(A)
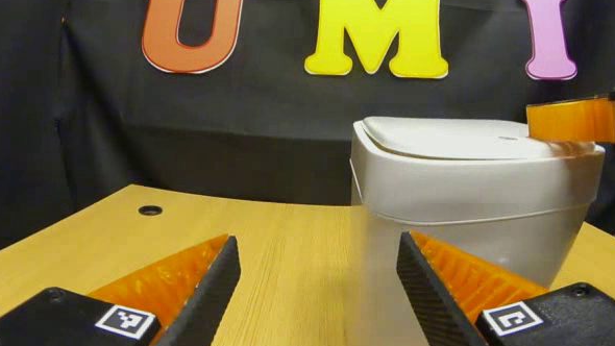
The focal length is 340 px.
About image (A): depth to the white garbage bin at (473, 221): 18.8 centimetres
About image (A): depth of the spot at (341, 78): 70.1 centimetres
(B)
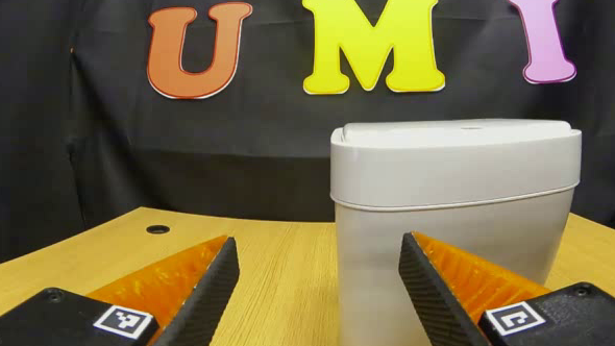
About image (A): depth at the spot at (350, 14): 65.6 centimetres
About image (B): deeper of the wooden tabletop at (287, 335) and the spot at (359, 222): the wooden tabletop at (287, 335)
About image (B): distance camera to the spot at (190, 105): 78.1 centimetres
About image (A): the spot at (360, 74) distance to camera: 69.3 centimetres
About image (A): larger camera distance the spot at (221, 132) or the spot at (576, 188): the spot at (221, 132)
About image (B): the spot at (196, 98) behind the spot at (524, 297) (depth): 68.8 centimetres
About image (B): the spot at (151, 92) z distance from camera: 78.1 centimetres
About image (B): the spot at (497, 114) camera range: 66.8 centimetres
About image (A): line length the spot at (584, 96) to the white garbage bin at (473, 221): 76.3 centimetres
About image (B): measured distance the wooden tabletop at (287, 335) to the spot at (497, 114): 66.5 centimetres
